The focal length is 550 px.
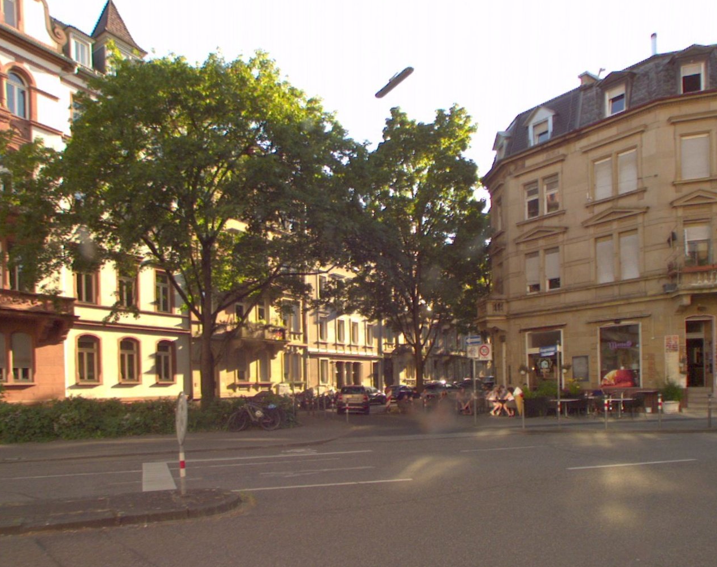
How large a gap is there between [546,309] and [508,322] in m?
2.25

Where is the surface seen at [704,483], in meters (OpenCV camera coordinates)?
(5.09, 2.95, 8.30)

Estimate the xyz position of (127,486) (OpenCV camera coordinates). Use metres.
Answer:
(-3.66, 3.13, 7.93)

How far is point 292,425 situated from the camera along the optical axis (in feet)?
62.9

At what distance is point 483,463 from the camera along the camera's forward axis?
33.7ft

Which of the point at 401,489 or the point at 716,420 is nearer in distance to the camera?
the point at 401,489

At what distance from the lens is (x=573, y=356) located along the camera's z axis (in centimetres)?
2622

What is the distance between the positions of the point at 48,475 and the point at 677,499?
1031cm

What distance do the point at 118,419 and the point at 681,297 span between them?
21.7m

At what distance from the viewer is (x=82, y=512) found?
565 centimetres

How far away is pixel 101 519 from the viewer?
5.43m

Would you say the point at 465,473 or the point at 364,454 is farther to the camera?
the point at 364,454

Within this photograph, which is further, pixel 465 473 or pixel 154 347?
pixel 154 347

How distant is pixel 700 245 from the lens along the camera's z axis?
2418 centimetres

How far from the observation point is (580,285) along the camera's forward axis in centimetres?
2649

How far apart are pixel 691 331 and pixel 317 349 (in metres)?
25.0

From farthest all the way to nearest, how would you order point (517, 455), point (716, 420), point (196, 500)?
point (716, 420), point (517, 455), point (196, 500)

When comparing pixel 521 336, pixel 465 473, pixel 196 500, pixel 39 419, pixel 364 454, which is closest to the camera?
pixel 196 500

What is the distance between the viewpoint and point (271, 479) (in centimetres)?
843

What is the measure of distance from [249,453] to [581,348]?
59.8 feet

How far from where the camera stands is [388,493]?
736 centimetres

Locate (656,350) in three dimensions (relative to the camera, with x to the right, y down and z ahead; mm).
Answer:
(12070, 2858, 23728)

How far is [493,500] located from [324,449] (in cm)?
750
